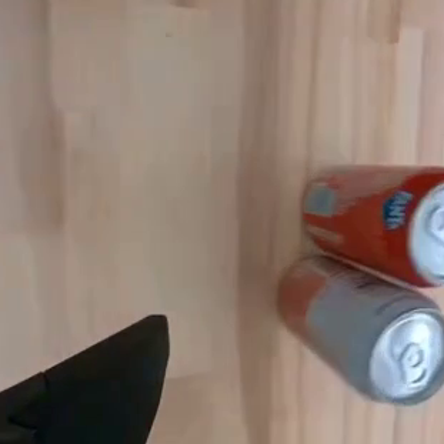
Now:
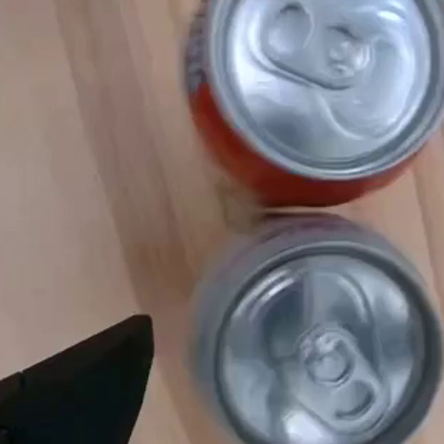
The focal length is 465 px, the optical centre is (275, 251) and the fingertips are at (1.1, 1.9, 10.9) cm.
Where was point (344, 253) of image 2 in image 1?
[428, 312]
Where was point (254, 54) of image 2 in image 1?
[430, 233]
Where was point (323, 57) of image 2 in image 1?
out of view
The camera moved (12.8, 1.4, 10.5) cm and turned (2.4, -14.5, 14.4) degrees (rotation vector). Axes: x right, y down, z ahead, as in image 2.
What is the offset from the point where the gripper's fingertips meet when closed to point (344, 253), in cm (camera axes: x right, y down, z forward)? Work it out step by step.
Match in image 1: (428, 312)
Lens distortion: small
Corrected for the turn = (428, 312) rotated by (-2.4, 14.5, -14.4) degrees = (589, 280)
Parallax in x = 589 - 344 = 245 px
Pixels from centre = 589 - 275 = 314 px
Depth = (focal length * move right - pixels from centre * move ahead) / parallax = (465 * 12.8 - 314 * 10.5) / 245 = (5952 - 3297) / 245 = 2655 / 245 = 10.8 cm
Right of the camera = (x - centre x) * depth / focal length = (344 - 275) * 10.8 / 465 = 1.6 cm
Down from the camera = (y - centre y) * depth / focal length = (253 - 251) * 10.8 / 465 = 0.0 cm
Offset = (right, down, depth) - fingertips = (1.6, 0.0, 10.8) - (1.1, 1.9, 10.9) = (0.5, -1.9, -0.1) cm
Between the fingers? maybe
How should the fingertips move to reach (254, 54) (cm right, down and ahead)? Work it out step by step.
Match in image 1: (430, 233)
Lens distortion: small
Corrected for the turn = (430, 233) rotated by (-2.4, 14.5, -14.4) degrees = (566, 193)
Parallax in x = 566 - 254 = 312 px
Pixels from centre = 566 - 275 = 291 px
Depth = (focal length * move right - pixels from centre * move ahead) / parallax = (465 * 12.8 - 291 * 10.5) / 312 = (5952 - 3055.5) / 312 = 2896.5 / 312 = 9.3 cm
Right of the camera = (x - centre x) * depth / focal length = (254 - 275) * 9.3 / 465 = -0.4 cm
Down from the camera = (y - centre y) * depth / focal length = (54 - 251) * 9.3 / 465 = -3.9 cm
Offset = (right, down, depth) - fingertips = (-0.4, -3.9, 9.3) - (1.1, 1.9, 10.9) = (-1.5, -5.8, -1.6) cm
Between the fingers? no
